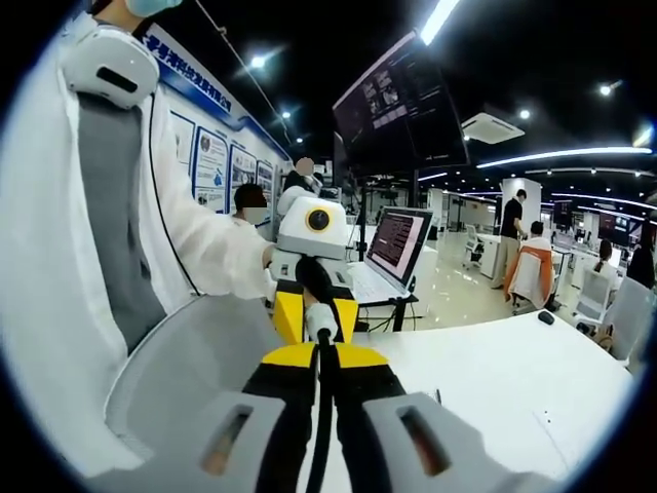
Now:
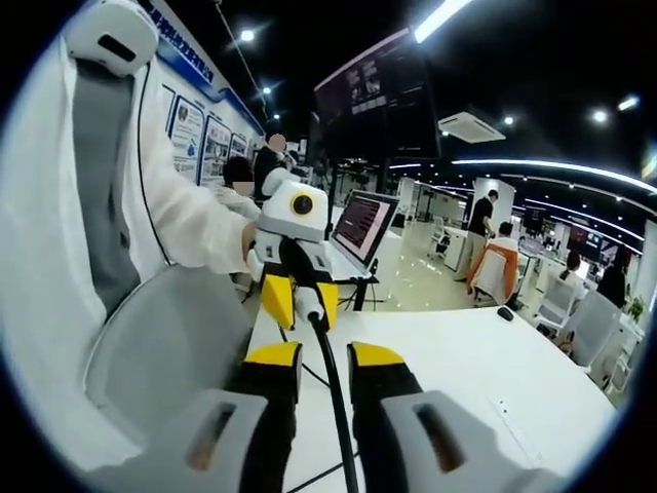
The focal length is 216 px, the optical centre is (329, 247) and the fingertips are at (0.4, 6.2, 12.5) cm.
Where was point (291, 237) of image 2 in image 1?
[310, 255]
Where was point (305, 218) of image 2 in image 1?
[322, 233]
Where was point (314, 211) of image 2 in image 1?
[331, 225]
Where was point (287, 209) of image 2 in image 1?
[303, 225]
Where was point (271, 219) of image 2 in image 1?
[287, 237]
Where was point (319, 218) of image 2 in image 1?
[338, 232]
